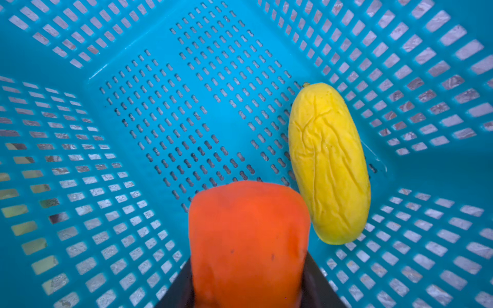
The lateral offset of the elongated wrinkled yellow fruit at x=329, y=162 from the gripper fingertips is 6.3 cm right.
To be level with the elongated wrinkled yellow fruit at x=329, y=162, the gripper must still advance 4.9 cm.
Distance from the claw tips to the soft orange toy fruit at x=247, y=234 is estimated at 3.5 cm.
